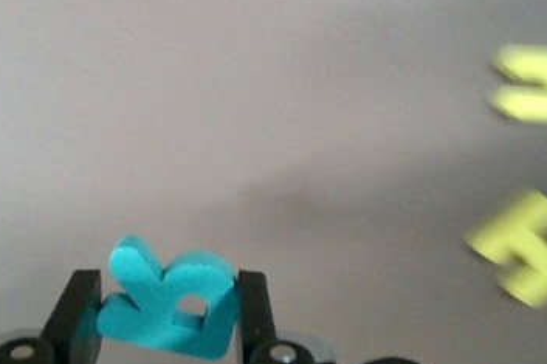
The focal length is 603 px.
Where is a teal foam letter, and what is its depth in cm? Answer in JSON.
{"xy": [166, 301], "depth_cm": 14.5}
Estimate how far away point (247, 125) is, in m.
0.23
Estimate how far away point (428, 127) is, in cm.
22.4
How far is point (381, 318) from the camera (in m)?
0.23
